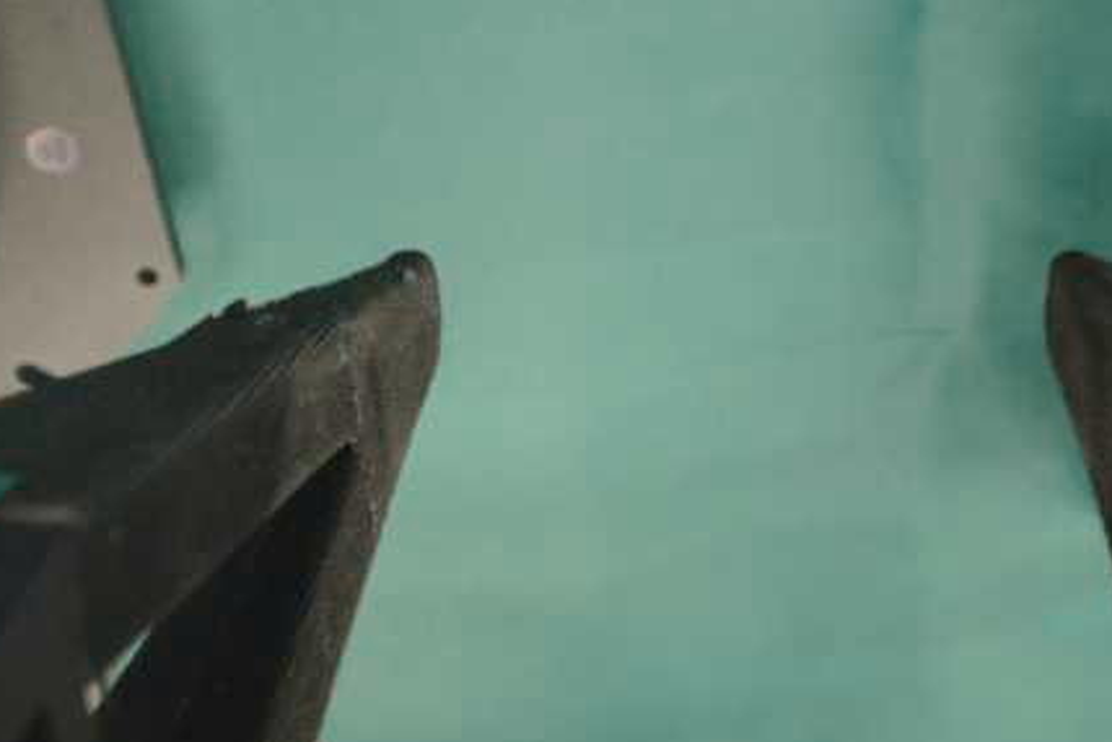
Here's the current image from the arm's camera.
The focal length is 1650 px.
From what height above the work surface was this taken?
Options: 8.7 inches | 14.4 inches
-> 14.4 inches
